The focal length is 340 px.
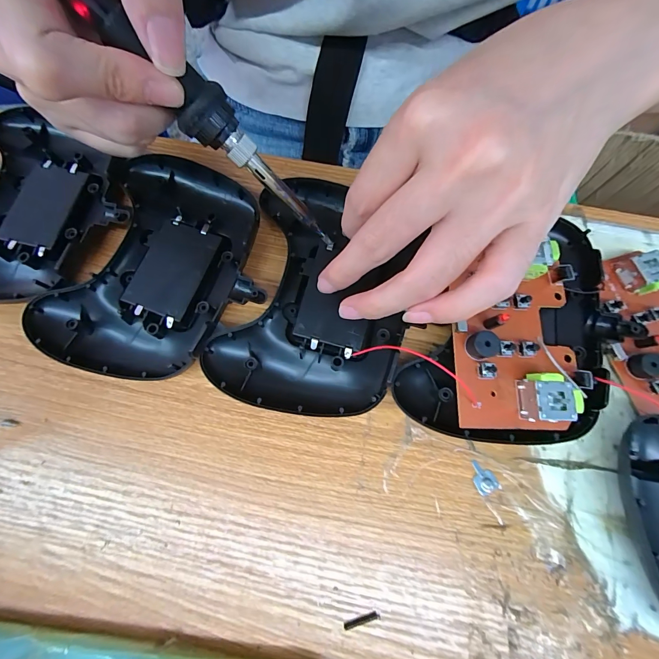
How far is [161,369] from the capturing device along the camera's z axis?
166mm

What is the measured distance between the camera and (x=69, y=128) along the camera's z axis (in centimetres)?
14.1

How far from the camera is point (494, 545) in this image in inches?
6.42

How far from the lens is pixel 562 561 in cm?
16.1

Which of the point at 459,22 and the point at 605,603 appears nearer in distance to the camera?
the point at 605,603

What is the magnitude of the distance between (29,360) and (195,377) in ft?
0.294

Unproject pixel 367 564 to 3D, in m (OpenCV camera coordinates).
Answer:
(0.016, 0.103, 0.160)

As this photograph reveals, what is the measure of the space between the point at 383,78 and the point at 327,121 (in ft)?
0.165

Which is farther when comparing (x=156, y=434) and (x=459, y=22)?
(x=459, y=22)

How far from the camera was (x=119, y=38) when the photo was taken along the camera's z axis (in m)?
0.109

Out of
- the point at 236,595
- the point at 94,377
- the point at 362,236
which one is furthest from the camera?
the point at 94,377

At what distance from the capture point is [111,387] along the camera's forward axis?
0.174 meters

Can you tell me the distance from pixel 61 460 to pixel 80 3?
188 millimetres

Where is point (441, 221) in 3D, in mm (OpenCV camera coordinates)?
(39, -39, 121)

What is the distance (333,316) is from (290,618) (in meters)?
0.132

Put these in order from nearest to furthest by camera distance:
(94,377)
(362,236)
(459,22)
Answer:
1. (362,236)
2. (94,377)
3. (459,22)

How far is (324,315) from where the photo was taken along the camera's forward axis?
0.566 feet

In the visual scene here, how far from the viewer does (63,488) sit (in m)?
0.162

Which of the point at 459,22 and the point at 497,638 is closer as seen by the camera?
the point at 497,638

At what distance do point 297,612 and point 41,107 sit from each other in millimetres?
238

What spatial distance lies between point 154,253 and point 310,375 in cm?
10.7

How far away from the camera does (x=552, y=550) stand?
0.163m

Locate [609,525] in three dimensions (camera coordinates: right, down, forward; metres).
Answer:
(0.124, 0.086, 0.164)
